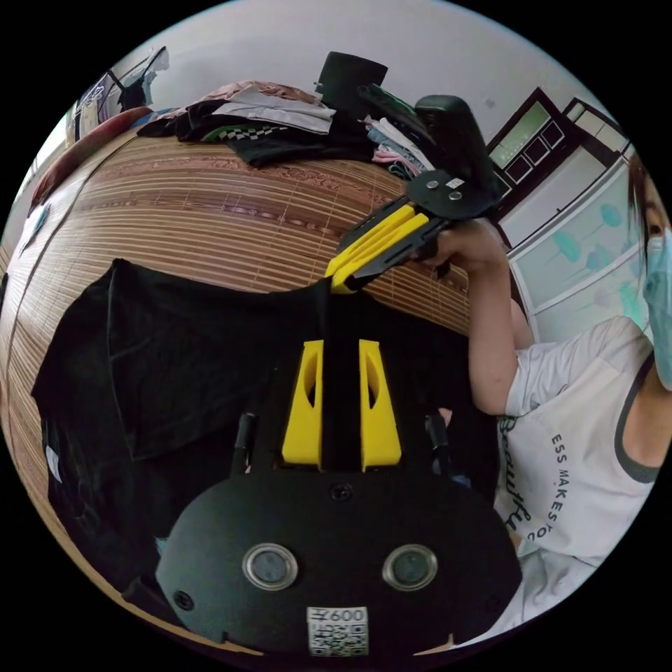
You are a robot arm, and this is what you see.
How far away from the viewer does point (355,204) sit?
40.2 centimeters
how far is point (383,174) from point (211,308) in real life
64.5 centimeters
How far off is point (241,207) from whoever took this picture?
33.3 centimeters
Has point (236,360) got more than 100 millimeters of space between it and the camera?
yes
